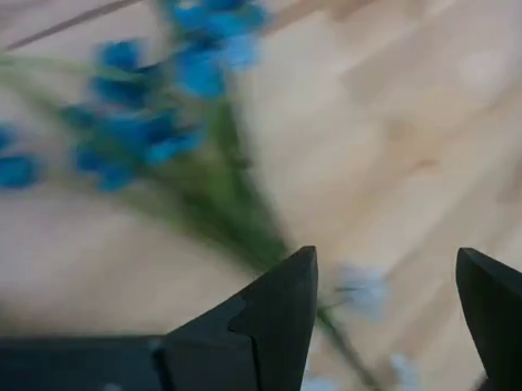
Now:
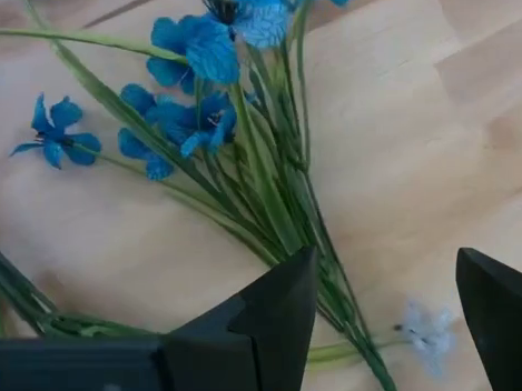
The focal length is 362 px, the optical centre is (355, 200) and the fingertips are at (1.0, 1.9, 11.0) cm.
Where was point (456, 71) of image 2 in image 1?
[355, 81]
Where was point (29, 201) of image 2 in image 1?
out of view
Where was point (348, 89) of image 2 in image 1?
[273, 100]
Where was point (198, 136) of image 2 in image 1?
[156, 145]
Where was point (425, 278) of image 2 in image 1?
[354, 247]
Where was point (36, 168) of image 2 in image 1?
out of view
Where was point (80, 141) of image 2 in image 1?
[24, 160]
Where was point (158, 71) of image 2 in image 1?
[106, 91]
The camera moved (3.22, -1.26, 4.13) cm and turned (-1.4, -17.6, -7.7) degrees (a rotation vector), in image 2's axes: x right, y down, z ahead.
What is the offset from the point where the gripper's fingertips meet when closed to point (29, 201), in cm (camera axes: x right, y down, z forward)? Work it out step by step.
Match in image 1: out of view, so can't triangulate
Depth ≈ 17.5 cm
Right of the camera ≈ -16.0 cm
Down from the camera ≈ 0.1 cm
Offset = (right, down, depth) - fingertips = (-16.0, 0.1, 17.5) - (1.0, 1.9, 11.0) = (-17.0, -1.8, 6.5) cm
Between the fingers? no
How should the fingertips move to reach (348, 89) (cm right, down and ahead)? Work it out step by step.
Match in image 1: (273, 100)
Lens distortion: small
Without the rotation = (273, 100) rotated by (1.4, 17.6, 7.7) degrees = (400, 89)
Disparity in x = 400 - 348 = 52 px
Pixels from centre = 400 - 355 = 45 px
Depth = (focal length × move right - pixels from centre × move ahead) / disparity = (362 × 3.22 - 45 × 4.13) / 52 = (1165.64 - 185.85) / 52 = 979.79 / 52 = 18.8 cm
Right of the camera = (x - centre x) × depth / focal length = (348 - 355) × 18.8 / 362 = -0.4 cm
Down from the camera = (y - centre y) × depth / focal length = (89 - 200) × 18.8 / 362 = -5.8 cm
Offset = (right, down, depth) - fingertips = (-0.4, -5.8, 18.8) - (1.0, 1.9, 11.0) = (-1.4, -7.7, 7.8) cm
Between the fingers? no
